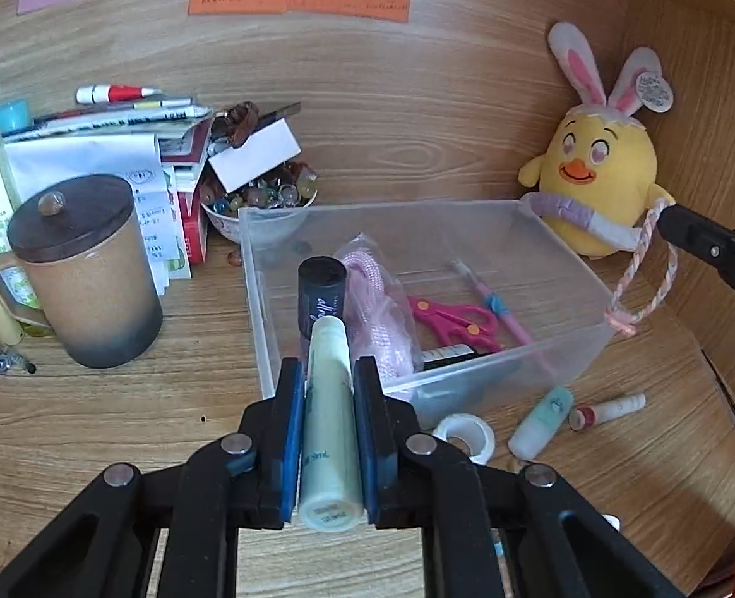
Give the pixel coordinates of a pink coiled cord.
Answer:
(376,300)

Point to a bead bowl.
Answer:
(262, 199)

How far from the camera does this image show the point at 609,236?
0.342 m

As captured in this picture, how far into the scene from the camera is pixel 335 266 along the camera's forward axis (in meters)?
0.205

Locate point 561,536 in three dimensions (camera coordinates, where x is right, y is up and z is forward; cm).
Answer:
(3.4, -4.1, 5.1)

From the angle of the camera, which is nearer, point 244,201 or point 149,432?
point 149,432

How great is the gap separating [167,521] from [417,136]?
1.392 ft

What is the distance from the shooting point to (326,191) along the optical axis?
1.372 feet

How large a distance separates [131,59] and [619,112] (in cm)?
52.3

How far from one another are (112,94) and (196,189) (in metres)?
0.130

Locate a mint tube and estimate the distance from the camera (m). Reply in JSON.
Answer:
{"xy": [540, 423], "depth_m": 0.241}

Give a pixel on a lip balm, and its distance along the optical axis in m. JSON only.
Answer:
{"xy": [609, 411], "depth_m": 0.254}

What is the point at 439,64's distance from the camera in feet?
1.155

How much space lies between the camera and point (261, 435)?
82 millimetres

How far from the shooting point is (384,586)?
0.549 ft

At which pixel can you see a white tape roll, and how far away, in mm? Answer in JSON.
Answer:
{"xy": [467, 436], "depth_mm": 226}

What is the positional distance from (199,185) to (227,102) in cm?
9.4

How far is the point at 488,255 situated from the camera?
0.379 meters

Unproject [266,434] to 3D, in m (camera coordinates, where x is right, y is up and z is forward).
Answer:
(-0.022, -0.030, 0.080)

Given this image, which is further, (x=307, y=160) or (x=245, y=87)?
(x=307, y=160)

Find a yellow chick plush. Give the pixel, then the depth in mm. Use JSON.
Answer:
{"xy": [593, 180], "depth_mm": 354}

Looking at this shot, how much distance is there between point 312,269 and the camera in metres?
0.202

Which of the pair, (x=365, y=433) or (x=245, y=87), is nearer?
(x=365, y=433)
